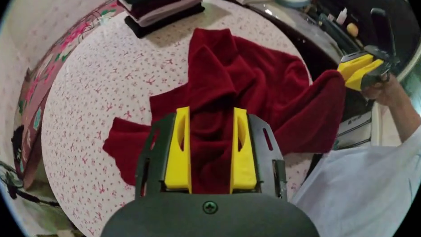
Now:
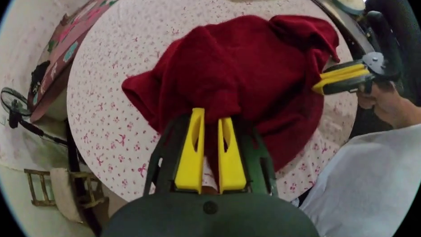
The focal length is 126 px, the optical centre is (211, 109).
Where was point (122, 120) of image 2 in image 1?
[93, 201]
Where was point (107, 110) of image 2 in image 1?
[79, 192]
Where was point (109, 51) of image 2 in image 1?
[64, 130]
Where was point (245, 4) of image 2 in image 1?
[174, 46]
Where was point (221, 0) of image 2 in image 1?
[149, 47]
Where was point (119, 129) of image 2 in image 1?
[93, 208]
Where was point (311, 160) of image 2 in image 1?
hidden
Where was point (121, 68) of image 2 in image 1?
[77, 150]
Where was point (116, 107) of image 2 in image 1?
[85, 190]
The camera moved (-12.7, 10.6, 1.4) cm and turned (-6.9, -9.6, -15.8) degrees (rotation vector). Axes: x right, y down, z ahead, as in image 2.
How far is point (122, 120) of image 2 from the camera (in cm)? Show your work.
Same point in image 1: (93, 201)
Lens distortion: too large to triangulate
Estimated depth ≈ 26.0 cm
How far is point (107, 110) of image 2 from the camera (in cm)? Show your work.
Same point in image 1: (79, 192)
Lens distortion: too large to triangulate
Estimated depth ≈ 27.0 cm
